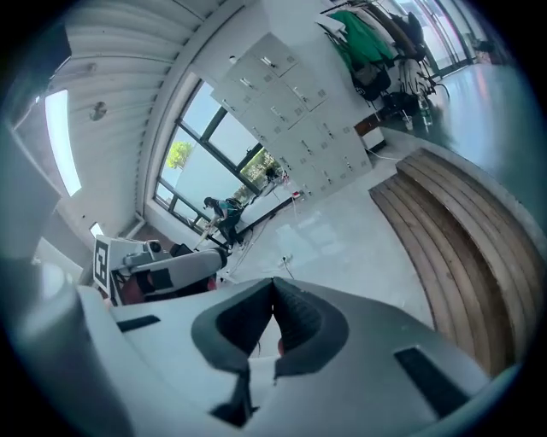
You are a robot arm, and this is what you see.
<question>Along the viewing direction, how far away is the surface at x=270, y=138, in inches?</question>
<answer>53.6 inches</answer>
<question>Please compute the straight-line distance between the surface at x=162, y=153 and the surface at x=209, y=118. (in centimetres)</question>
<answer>143.9 centimetres</answer>
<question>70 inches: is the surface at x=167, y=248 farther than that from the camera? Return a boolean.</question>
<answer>true</answer>
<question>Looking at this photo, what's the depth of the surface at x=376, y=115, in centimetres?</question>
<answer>128.6 centimetres</answer>
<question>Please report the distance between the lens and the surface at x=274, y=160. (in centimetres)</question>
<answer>227.2 centimetres</answer>
